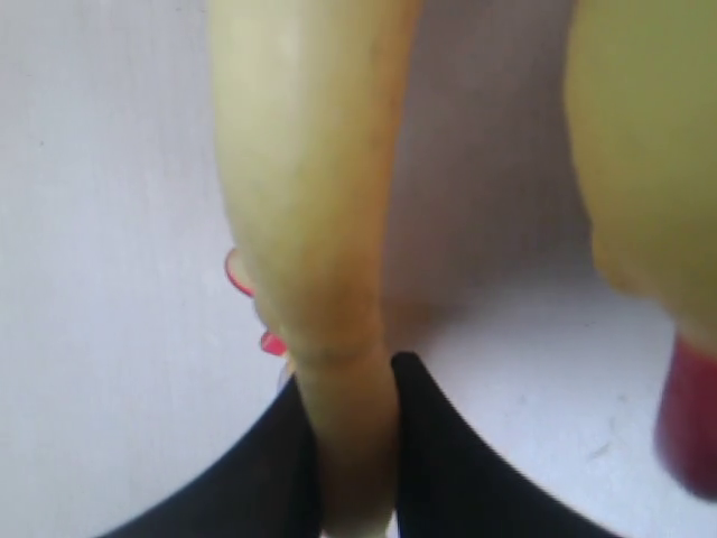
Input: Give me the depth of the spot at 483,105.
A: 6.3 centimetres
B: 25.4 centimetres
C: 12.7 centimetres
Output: C
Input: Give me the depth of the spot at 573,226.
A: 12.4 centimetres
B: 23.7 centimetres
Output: A
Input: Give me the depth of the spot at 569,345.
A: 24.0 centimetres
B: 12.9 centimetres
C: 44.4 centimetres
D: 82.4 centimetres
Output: B
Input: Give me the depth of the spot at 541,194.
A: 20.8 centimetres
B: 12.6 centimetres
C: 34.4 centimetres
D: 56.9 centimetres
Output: B
